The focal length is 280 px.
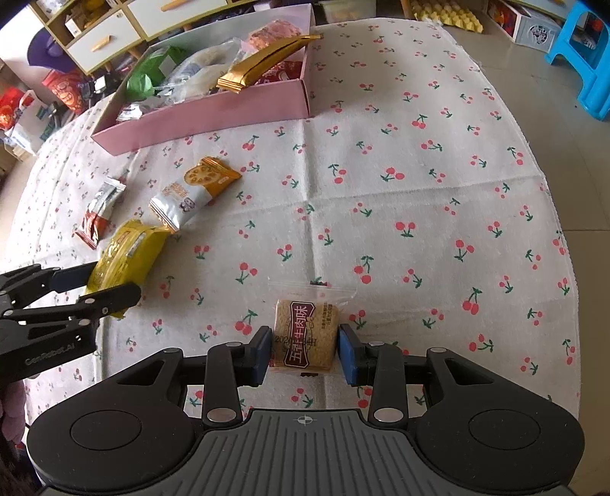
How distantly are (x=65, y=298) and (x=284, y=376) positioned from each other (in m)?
0.26

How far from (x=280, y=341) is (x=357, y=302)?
0.206 ft

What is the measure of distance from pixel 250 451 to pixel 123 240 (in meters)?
0.21

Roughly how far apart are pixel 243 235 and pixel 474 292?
0.17 meters

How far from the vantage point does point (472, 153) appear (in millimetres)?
186

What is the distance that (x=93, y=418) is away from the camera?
0.147ft

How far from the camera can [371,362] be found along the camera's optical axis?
0.09 meters

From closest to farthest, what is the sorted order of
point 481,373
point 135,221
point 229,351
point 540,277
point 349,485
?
point 349,485 < point 481,373 < point 229,351 < point 540,277 < point 135,221

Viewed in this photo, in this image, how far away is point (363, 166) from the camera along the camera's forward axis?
8.08 inches

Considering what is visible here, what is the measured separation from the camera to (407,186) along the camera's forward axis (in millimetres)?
192

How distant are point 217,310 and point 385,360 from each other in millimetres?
140

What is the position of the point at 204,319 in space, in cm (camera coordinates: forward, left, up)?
(19.1, 7.2, -4.0)

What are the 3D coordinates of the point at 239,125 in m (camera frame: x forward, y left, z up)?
(0.243, 0.064, 0.131)

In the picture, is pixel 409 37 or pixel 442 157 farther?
pixel 409 37

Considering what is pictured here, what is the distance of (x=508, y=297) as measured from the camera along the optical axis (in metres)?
0.15

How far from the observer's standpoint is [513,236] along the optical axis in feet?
0.53

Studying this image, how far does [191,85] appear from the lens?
23.5 cm

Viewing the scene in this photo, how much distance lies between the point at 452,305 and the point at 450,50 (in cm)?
28.6

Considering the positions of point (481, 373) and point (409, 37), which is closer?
point (481, 373)

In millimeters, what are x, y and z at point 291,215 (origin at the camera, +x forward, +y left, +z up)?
(204, 10, 34)

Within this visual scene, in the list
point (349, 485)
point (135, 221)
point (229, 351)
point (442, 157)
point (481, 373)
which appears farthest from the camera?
point (135, 221)

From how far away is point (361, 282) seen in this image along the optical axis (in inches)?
7.05

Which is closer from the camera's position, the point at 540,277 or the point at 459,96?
the point at 540,277
